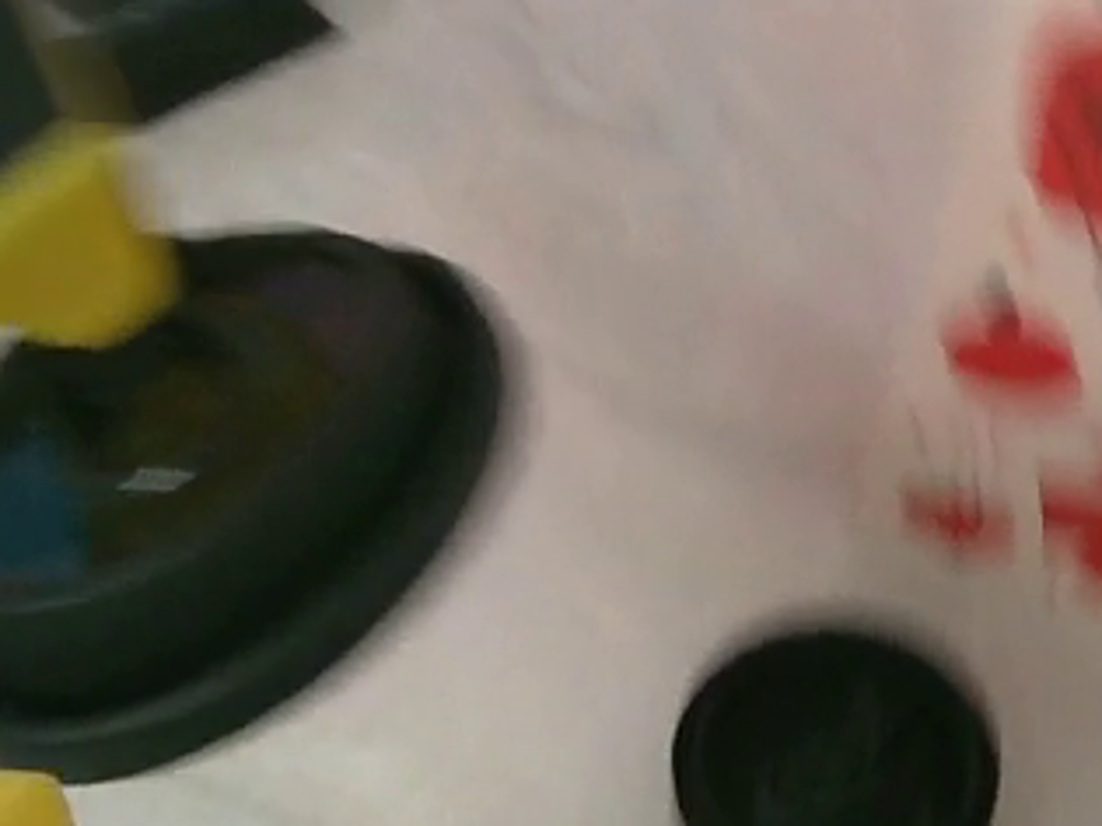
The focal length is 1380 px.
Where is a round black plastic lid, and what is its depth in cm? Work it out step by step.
Location: (837, 754)
Edge pixels: (676, 778), (998, 778)
Size in the image = 998 − 676 = 322 px
Actual size ≈ 8.8 cm
Depth = focal length × actual size ÷ size in the image = 1380 × 8.8 ÷ 322 = 37.7 cm
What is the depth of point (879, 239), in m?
0.554
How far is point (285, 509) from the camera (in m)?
0.161
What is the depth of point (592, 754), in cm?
40.8
